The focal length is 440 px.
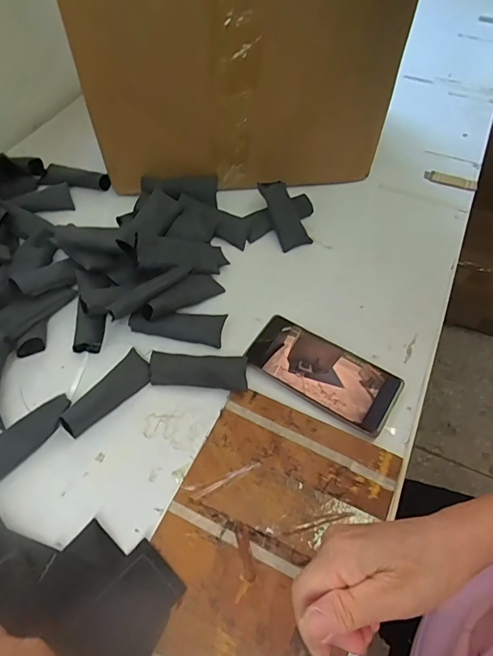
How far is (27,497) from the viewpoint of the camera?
15.88 inches

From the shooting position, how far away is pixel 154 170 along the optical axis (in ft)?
1.985

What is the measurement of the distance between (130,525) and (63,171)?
51.7 cm

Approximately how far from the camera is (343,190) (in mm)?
632

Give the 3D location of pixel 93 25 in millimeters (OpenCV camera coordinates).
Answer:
(-163, -323, 468)

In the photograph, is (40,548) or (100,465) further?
(100,465)

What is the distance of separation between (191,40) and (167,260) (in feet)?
0.774

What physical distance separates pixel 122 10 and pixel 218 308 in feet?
1.081

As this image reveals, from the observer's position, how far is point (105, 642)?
331 mm

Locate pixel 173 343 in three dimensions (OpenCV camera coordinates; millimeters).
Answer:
(-84, 18, 500)

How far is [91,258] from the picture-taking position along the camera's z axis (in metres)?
0.510

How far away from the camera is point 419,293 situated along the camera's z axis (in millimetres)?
566

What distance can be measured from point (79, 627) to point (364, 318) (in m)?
0.406

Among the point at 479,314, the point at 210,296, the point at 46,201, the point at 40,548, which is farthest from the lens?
the point at 479,314

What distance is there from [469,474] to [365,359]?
0.893 m

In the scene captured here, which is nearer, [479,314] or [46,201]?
[46,201]

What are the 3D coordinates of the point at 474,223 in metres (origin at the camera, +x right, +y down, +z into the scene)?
(0.574, -0.263, 1.105)

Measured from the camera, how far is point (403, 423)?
0.449m

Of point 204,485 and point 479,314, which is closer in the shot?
point 204,485

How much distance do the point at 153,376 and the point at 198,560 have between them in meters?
0.182

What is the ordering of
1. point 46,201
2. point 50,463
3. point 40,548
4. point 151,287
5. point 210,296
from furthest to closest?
point 46,201 → point 210,296 → point 151,287 → point 50,463 → point 40,548

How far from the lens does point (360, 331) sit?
0.508 meters

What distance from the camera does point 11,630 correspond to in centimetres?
32.2
